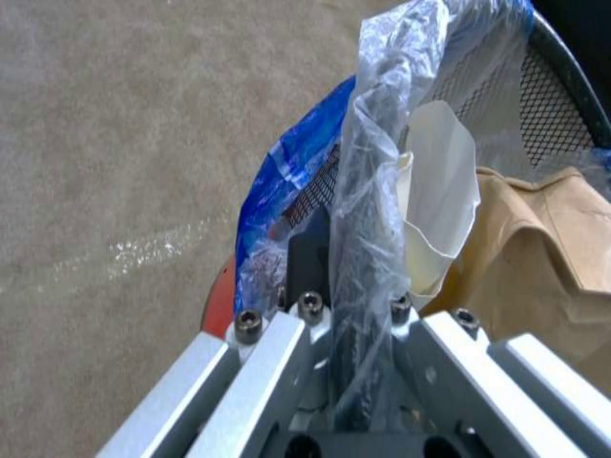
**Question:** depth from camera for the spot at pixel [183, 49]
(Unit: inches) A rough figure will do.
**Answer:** about 29 in

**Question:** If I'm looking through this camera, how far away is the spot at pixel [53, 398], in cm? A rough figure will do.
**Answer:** about 39 cm

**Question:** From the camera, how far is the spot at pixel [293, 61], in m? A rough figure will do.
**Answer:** about 0.86 m

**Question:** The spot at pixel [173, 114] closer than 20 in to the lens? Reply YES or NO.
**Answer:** NO

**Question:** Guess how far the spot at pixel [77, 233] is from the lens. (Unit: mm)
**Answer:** about 479 mm

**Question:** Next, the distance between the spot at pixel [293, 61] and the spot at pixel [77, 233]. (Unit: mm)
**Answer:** about 606 mm

